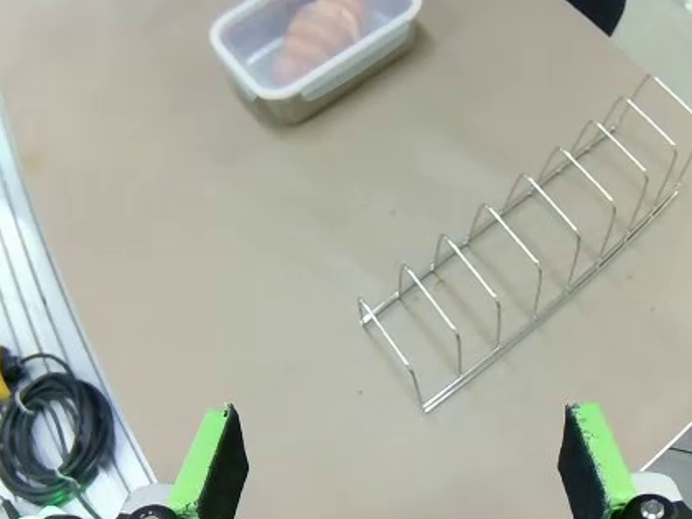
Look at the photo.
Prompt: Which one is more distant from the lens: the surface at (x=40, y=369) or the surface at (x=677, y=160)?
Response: the surface at (x=40, y=369)

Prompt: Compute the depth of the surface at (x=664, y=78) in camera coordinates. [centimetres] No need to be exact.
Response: 155 centimetres

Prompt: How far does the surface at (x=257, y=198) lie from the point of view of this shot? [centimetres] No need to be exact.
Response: 54 centimetres

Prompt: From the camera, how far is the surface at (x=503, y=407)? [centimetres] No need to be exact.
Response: 45 centimetres

